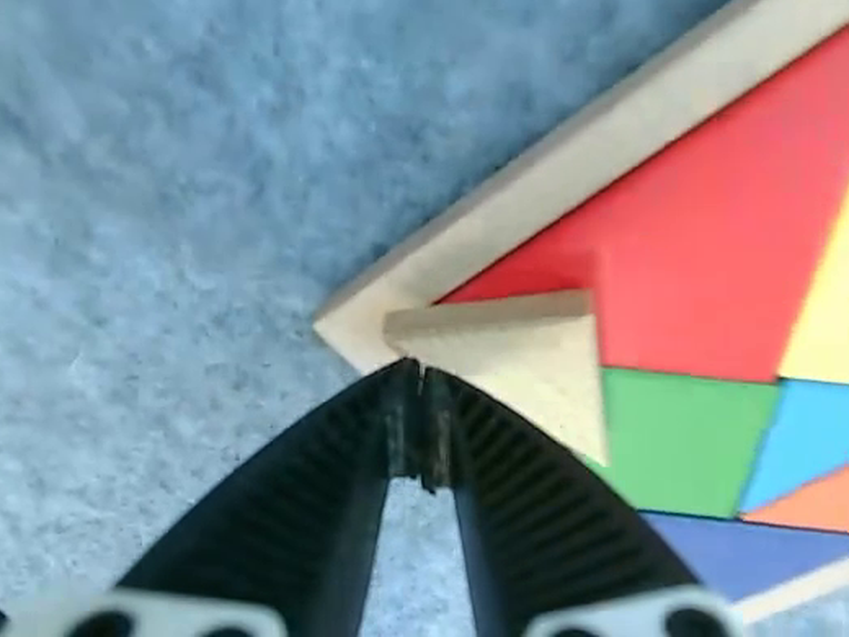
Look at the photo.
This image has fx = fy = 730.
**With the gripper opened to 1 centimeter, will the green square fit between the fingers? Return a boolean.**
false

